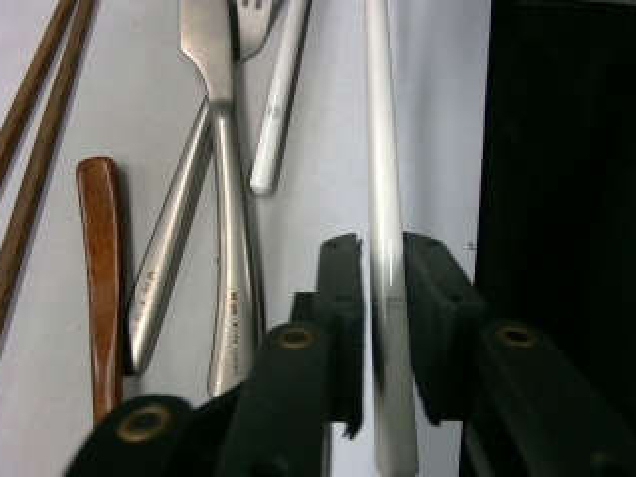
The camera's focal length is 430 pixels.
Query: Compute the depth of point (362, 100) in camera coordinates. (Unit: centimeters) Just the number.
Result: 17.9
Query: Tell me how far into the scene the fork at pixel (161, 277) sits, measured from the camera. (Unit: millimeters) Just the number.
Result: 165
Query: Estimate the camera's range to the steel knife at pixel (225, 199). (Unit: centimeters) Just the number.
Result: 16.5
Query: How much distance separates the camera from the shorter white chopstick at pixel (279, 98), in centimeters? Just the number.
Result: 17.8
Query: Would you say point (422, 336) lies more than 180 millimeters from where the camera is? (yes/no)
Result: no
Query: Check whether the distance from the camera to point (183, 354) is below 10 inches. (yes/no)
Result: yes
